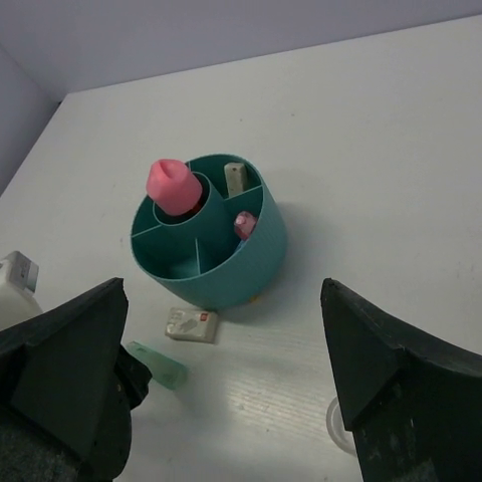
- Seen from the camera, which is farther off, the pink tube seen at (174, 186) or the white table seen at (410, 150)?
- The white table.
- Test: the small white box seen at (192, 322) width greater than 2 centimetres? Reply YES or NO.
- YES.
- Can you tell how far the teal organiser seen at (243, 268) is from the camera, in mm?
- 354 millimetres.
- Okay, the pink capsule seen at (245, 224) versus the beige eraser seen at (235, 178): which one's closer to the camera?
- The pink capsule.
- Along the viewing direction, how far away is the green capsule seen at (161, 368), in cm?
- 40.7 centimetres.
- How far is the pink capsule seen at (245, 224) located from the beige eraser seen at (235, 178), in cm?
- 8.3 centimetres.
